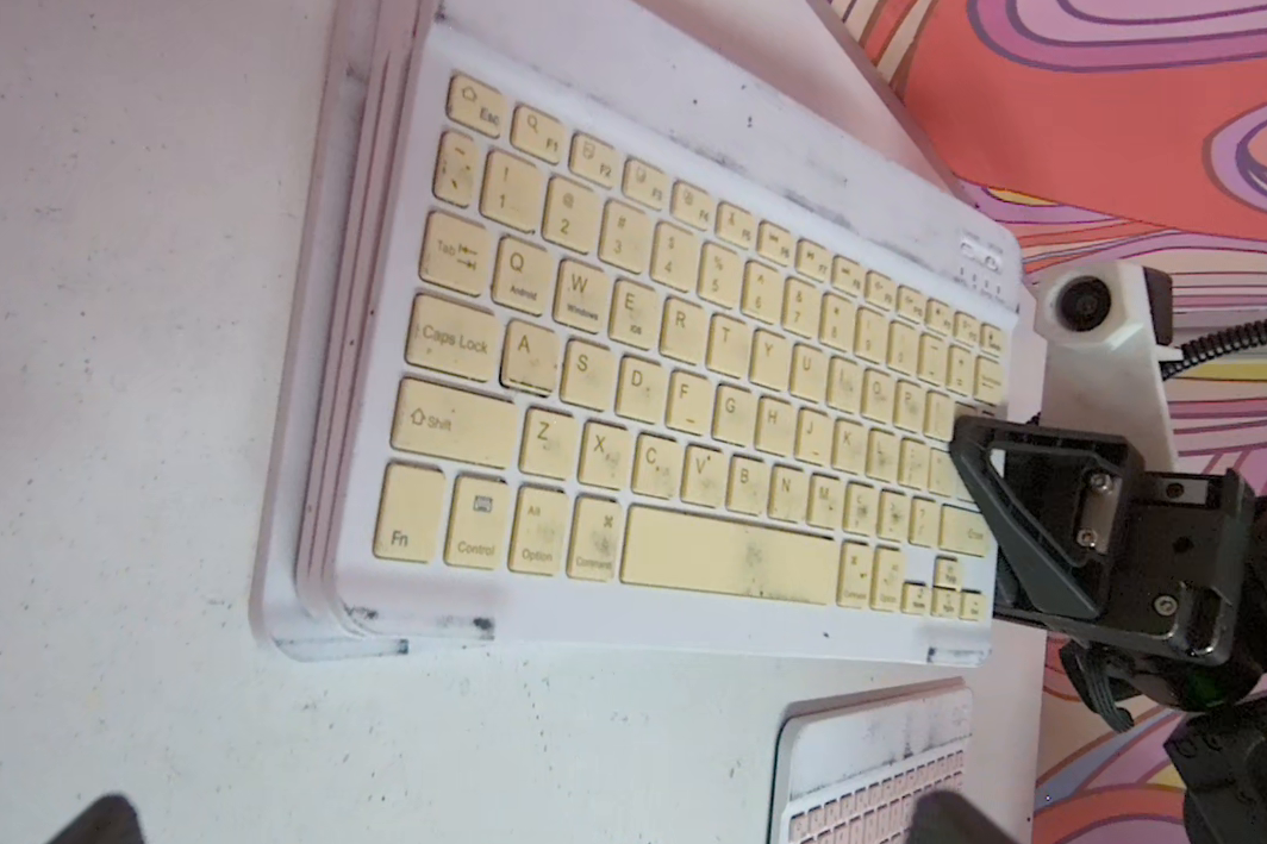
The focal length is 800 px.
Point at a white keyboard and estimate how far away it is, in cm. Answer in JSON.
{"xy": [650, 385], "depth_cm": 21.4}
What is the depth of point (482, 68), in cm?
18.3
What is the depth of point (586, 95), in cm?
20.1
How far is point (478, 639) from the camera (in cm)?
18.0
